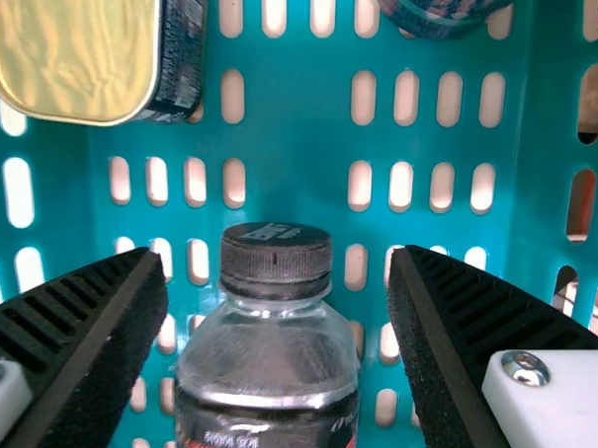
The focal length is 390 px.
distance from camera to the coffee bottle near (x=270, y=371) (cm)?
roughly 11.9 centimeters
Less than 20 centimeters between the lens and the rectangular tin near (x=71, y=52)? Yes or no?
yes
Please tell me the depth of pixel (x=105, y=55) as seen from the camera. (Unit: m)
roughly 0.118 meters
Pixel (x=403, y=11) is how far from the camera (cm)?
roughly 13.7 centimeters
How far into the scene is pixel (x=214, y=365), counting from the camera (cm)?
roughly 12.3 centimeters
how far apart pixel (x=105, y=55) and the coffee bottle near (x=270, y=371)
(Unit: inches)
roughly 4.3 inches
